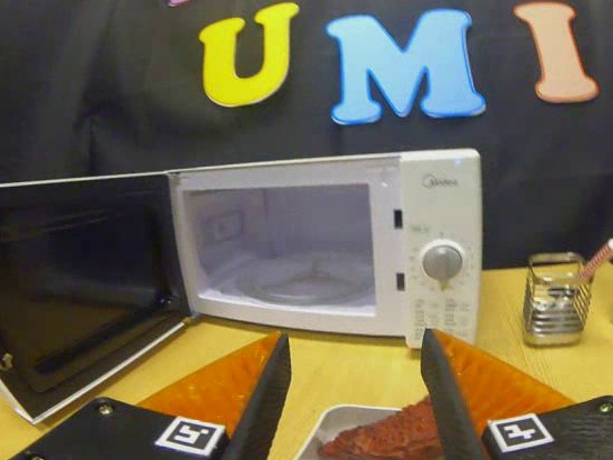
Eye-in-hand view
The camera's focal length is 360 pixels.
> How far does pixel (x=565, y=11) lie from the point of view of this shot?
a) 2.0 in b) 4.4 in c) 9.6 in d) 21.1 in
d) 21.1 in
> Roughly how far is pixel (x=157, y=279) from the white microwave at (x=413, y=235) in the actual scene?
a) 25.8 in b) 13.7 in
b) 13.7 in
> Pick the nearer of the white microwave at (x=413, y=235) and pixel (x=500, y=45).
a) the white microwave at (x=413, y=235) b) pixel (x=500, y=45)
a) the white microwave at (x=413, y=235)
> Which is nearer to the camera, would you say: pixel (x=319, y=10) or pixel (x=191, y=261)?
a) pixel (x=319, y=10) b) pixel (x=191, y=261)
b) pixel (x=191, y=261)
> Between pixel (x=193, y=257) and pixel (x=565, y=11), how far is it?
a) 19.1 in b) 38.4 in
b) 38.4 in
